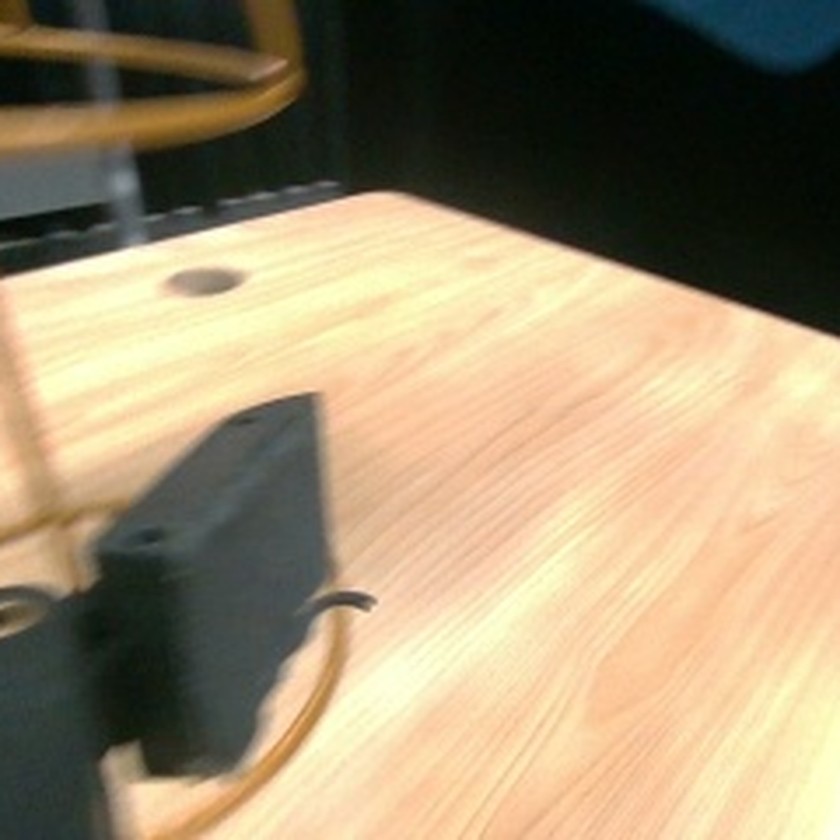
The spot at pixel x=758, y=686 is 0in above the work surface.
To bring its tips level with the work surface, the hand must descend 6in.
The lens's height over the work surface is 8in.
